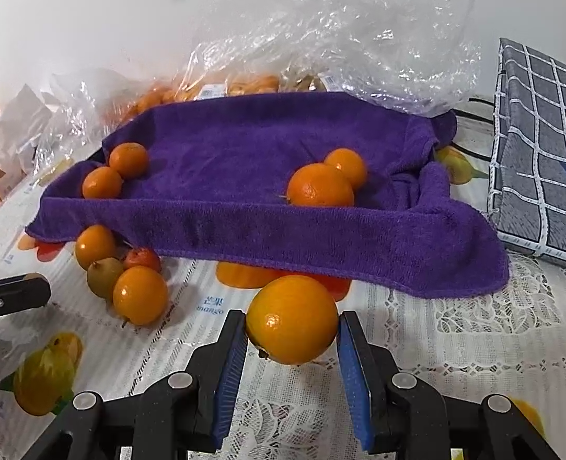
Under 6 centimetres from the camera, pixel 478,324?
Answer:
No
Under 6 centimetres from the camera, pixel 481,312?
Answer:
No
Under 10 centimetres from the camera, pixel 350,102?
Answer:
No
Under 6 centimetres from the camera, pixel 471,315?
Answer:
No
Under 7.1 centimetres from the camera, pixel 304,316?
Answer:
No
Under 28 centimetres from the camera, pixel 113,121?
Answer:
No
